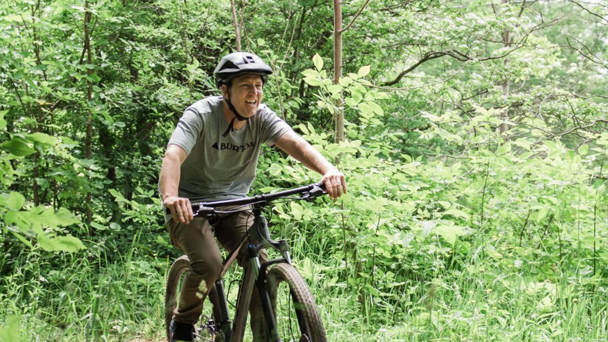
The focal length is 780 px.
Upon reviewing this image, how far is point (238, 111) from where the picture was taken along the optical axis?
14.8ft

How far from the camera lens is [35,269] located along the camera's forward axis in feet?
25.0

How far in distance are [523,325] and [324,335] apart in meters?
1.75

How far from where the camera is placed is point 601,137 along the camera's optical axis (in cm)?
705

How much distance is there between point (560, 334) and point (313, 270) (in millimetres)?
2229

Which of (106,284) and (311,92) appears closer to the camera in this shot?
(106,284)

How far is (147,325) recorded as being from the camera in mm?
6798

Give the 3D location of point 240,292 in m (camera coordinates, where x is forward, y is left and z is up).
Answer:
(4.38, 0.36, -0.69)

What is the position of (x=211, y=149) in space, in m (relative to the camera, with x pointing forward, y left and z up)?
(4.59, 0.55, 0.12)

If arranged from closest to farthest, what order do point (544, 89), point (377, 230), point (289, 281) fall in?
point (289, 281) < point (377, 230) < point (544, 89)

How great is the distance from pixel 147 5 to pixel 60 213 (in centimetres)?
855

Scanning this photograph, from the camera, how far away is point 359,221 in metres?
6.63

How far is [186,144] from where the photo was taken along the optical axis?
14.6 ft

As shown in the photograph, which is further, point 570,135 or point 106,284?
point 570,135

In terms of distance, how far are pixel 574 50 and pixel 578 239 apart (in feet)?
12.4

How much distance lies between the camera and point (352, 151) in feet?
22.5

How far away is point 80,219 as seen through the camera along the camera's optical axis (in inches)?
93.9

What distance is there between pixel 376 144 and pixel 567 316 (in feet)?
9.42

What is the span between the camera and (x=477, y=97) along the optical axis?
1652 centimetres

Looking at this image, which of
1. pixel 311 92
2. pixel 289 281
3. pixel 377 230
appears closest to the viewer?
pixel 289 281

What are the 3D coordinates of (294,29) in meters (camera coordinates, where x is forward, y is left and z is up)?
(11.47, 0.16, 2.09)

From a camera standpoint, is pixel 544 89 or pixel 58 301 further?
pixel 544 89

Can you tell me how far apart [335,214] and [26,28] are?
179 inches
